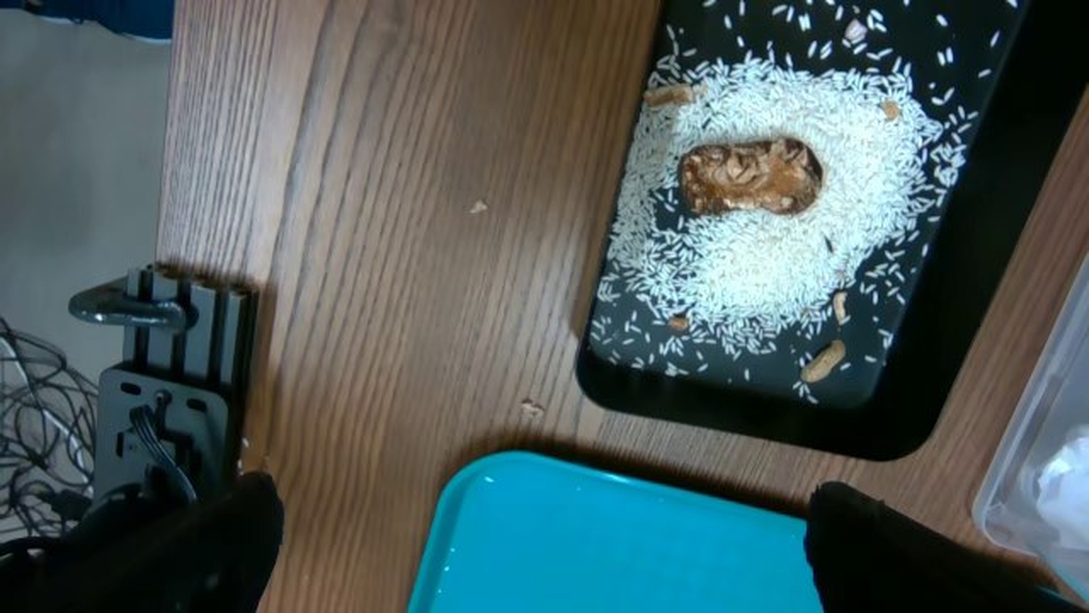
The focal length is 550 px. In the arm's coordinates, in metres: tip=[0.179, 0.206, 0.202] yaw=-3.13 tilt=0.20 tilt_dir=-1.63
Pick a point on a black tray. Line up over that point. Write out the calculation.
Black tray: at (875, 423)
Where the gripper would land: (540, 270)
Error right in the picture ≈ 0.189 m
Error up in the picture ≈ -0.080 m
Picture right, in the arm's axes = (cos(yaw), sin(yaw)) = (cos(-3.13), sin(-3.13)) = (-1.000, -0.012)
Picture up, in the arm's axes = (-sin(yaw), cos(yaw)) = (0.012, -1.000)
Move = error right · picture right + error up · picture up = 0.189 · (-1.000, -0.012) + (-0.080) · (0.012, -1.000) = (-0.190, 0.078) m
Target = tip + move = (0.179, 0.206) + (-0.190, 0.078) = (-0.011, 0.284) m
Distance to move = √((-0.190)² + 0.078²) = 0.205 m
Lined up already (within 0.02 m)? 0.205 ≥ 0.02, so no
